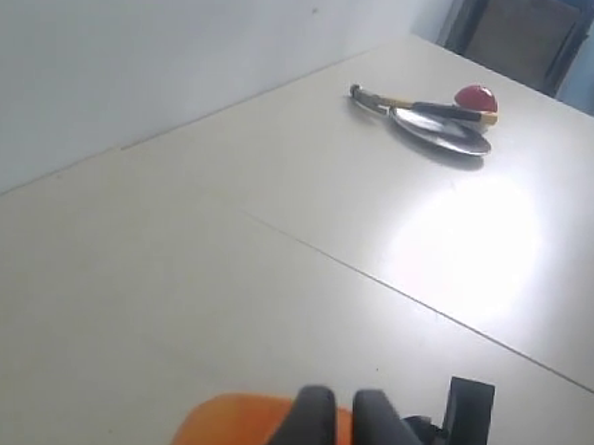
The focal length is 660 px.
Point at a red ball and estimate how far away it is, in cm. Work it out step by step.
Location: (476, 95)
Endpoints: (456, 94), (495, 100)
Apparent span = √((495 - 456)² + (100 - 94)²) = 39 px
Real span ≈ 7.4 cm
Depth = focal length × real span / apparent span = 660 × 7.4 / 39 = 125.2 cm
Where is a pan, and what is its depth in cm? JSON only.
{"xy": [437, 128], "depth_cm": 116.6}
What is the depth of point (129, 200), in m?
0.661
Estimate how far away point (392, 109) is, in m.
1.162
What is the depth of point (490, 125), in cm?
125.0
